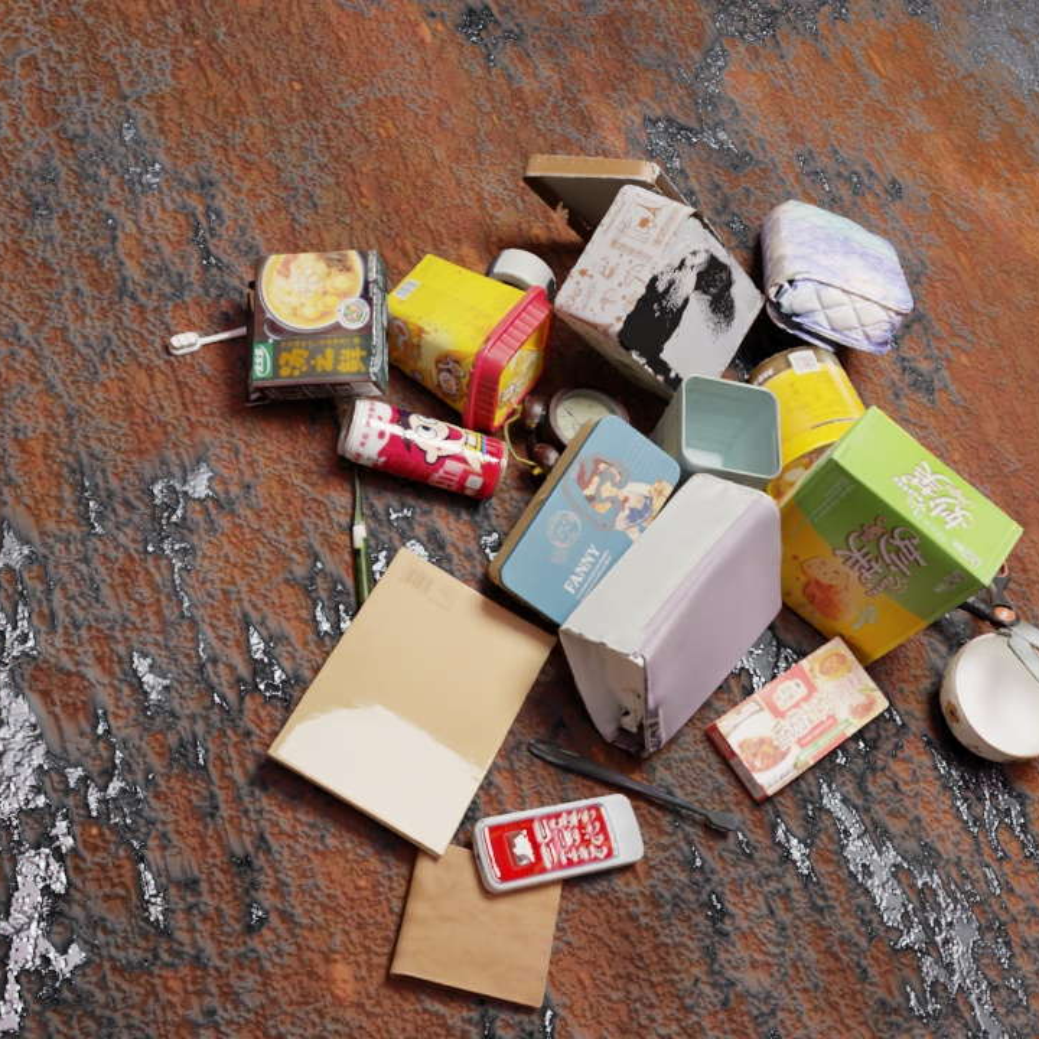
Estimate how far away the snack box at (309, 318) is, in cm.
108.4
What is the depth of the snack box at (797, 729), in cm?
112.3
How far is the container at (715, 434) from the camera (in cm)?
115.7
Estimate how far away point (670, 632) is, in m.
1.019
